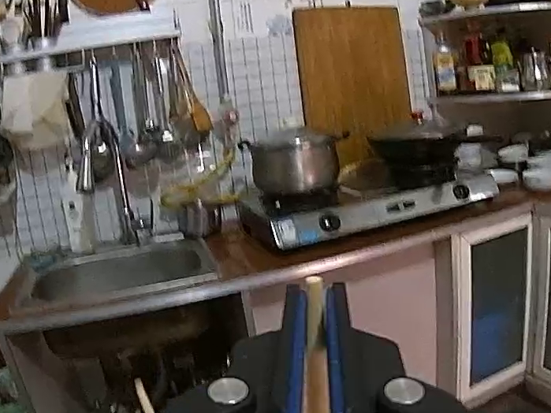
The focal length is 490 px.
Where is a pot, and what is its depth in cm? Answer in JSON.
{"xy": [295, 162], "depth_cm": 129.5}
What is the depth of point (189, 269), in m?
1.139
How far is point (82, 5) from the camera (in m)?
1.368
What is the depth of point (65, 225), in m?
1.422
